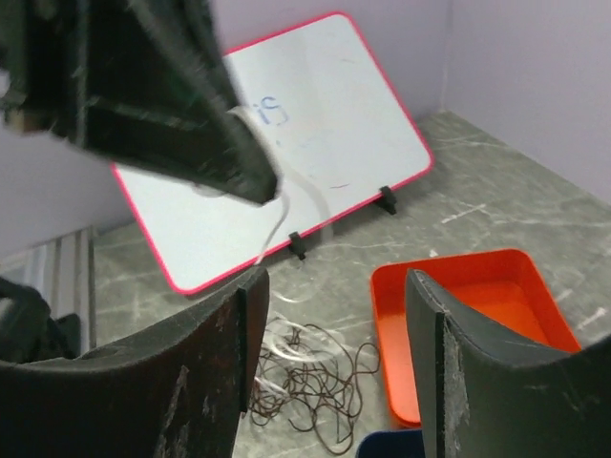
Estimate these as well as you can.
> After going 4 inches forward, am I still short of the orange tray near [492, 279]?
yes
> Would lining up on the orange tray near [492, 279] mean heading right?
yes
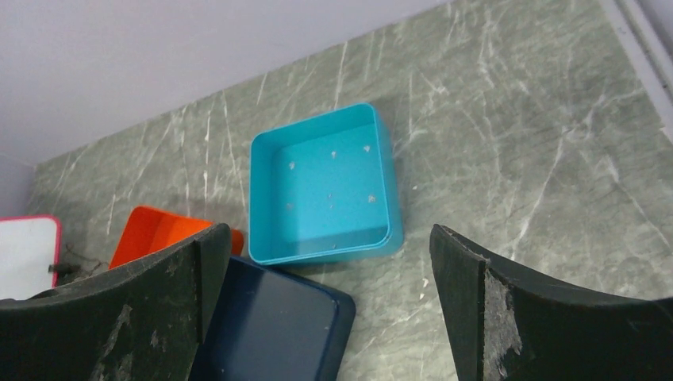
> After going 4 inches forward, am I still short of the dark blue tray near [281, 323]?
no
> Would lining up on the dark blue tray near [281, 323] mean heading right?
no
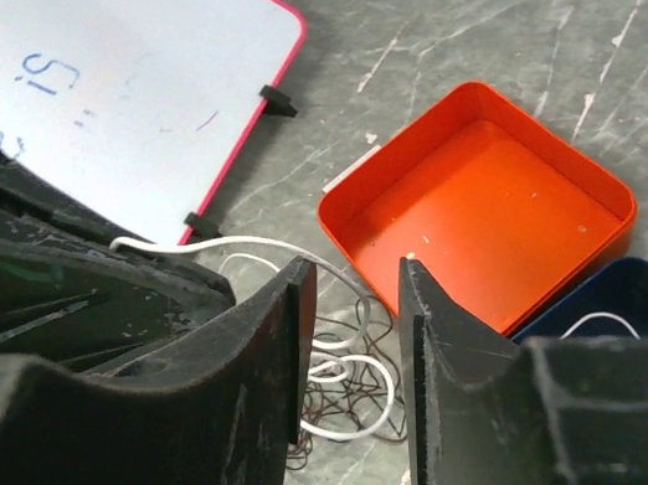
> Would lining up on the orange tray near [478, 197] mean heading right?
yes
